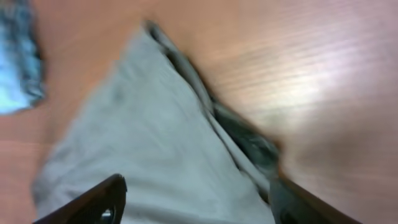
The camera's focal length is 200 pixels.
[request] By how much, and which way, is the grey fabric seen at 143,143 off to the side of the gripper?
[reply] 8.6 cm left.
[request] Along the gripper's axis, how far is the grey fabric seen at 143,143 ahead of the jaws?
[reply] About 19.4 cm, forward only.
